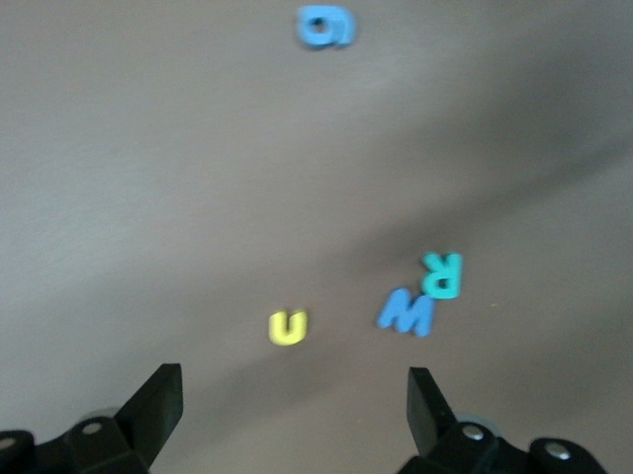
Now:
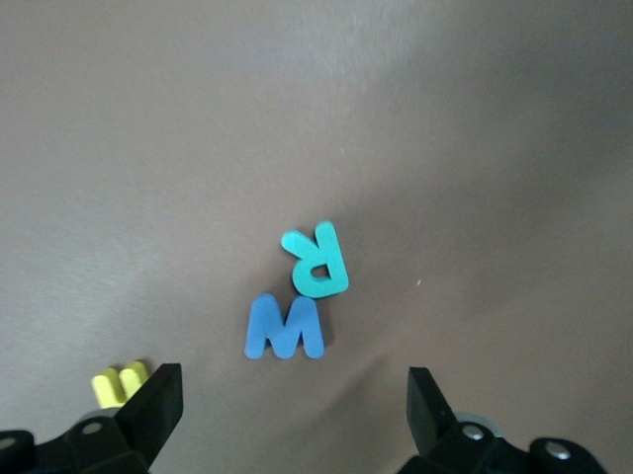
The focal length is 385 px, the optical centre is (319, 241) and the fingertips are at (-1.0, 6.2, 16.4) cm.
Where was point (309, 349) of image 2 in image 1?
[417, 329]
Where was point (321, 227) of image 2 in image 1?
[452, 256]
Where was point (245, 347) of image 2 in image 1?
[378, 318]
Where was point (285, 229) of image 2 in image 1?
[426, 250]
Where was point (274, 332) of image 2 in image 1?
[401, 313]
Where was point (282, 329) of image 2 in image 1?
[406, 313]
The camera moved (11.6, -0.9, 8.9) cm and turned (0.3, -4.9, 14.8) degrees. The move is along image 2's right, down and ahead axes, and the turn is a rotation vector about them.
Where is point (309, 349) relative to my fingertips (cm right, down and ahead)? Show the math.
Match in image 1: (417, 329)
Lens distortion: small
With the camera's turn undone = (417, 329) rotated by (-0.3, 4.9, -14.8) degrees = (473, 301)
Parallax in x = 473 − 309 = 164 px
Pixels from centre = 473 − 319 = 154 px
Depth = (focal length × move right − pixels from centre × move ahead) ÷ parallax = (385 × 11.6 − 154 × 8.9) ÷ 164 = (4466 − 1370.6) ÷ 164 = 3095.4 ÷ 164 = 18.9 cm
Right of the camera = (x − centre x) × depth ÷ focal length = (309 − 319) × 18.9 ÷ 385 = -0.5 cm
Down from the camera = (y − centre y) × depth ÷ focal length = (349 − 241) × 18.9 ÷ 385 = 5.3 cm
Offset = (right, down, depth) − fingertips = (-0.5, 5.3, 18.9) − (-1.0, 6.2, 16.4) = (0.5, -0.9, 2.5) cm
If I closed now, would that point be between the fingertips? no
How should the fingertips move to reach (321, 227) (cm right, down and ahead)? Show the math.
Match in image 1: (452, 256)
Lens distortion: small
With the camera's turn undone = (452, 256) rotated by (-0.3, 4.9, -14.8) degrees = (489, 219)
Parallax in x = 489 − 321 = 168 px
Pixels from centre = 489 − 319 = 170 px
Depth = (focal length × move right − pixels from centre × move ahead) ÷ parallax = (385 × 11.6 − 170 × 8.9) ÷ 168 = (4466 − 1513) ÷ 168 = 2953 ÷ 168 = 17.6 cm
Right of the camera = (x − centre x) × depth ÷ focal length = (321 − 319) × 17.6 ÷ 385 = 0.1 cm
Down from the camera = (y − centre y) × depth ÷ focal length = (227 − 241) × 17.6 ÷ 385 = -0.6 cm
Offset = (right, down, depth) − fingertips = (0.1, -0.6, 17.6) − (-1.0, 6.2, 16.4) = (1.1, -6.8, 1.2) cm
If I closed now, would that point be between the fingertips? no
